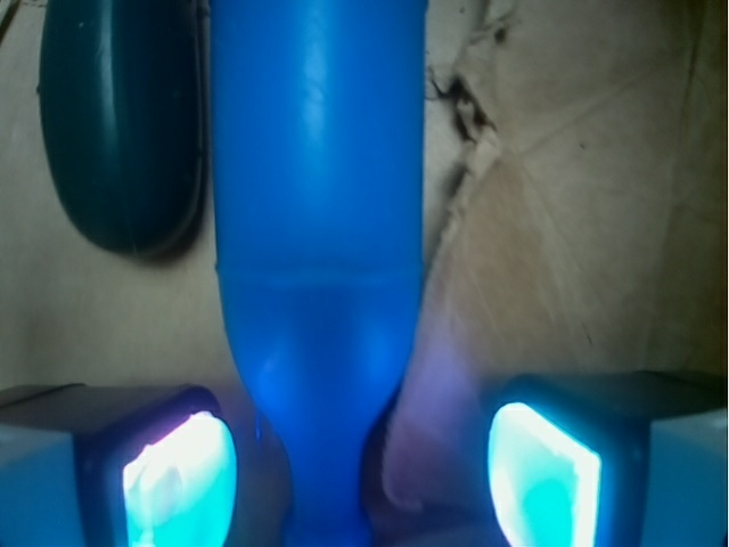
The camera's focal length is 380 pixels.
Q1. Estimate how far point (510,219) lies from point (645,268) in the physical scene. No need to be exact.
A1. 3cm.

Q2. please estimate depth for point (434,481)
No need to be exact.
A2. 8cm.

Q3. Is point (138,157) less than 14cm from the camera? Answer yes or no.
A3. Yes.

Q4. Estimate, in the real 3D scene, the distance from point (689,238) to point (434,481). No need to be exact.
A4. 8cm.

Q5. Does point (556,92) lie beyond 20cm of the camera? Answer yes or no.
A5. No.

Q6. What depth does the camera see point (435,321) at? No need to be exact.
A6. 8cm.

